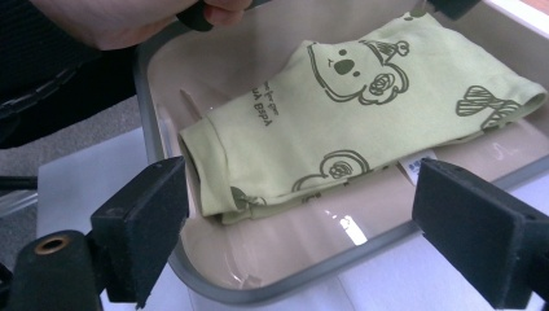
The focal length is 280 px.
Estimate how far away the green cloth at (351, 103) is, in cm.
20.3
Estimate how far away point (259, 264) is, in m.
0.185
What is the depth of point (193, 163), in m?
0.187
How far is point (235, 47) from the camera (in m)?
0.229
